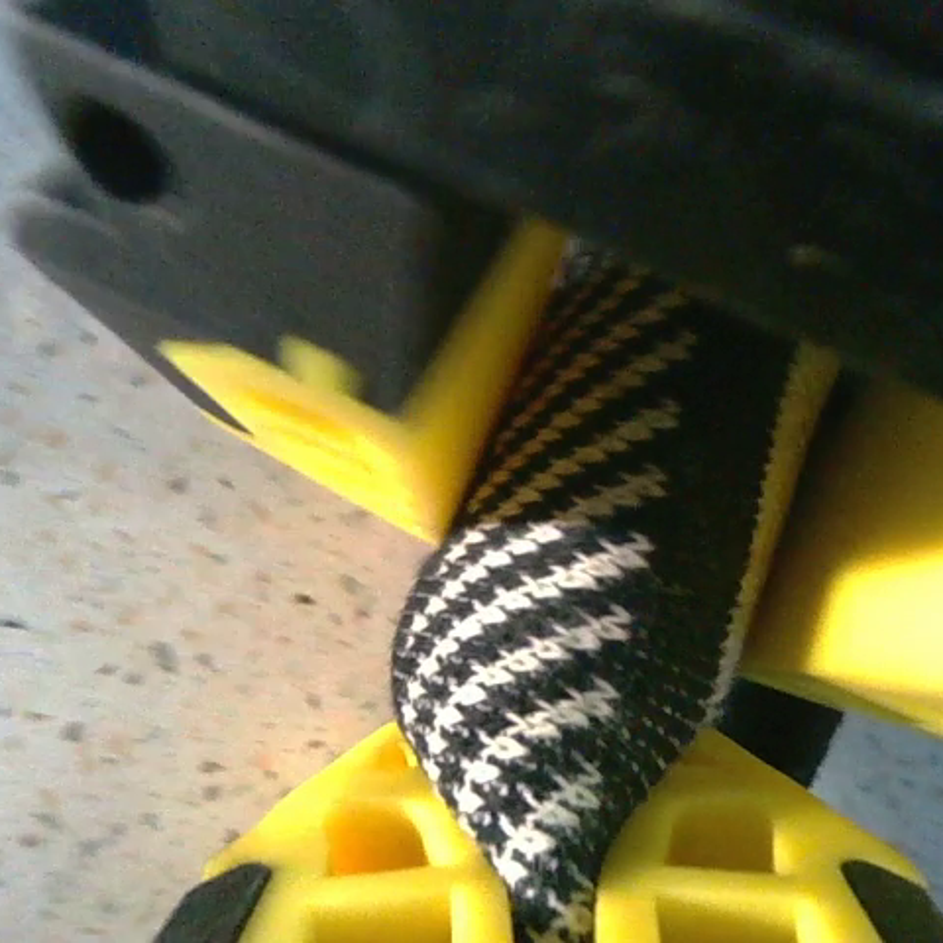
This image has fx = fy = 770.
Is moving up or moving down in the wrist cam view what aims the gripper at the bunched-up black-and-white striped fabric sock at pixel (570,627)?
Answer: up
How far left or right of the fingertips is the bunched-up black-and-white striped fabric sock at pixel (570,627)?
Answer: right 0.1 centimetres
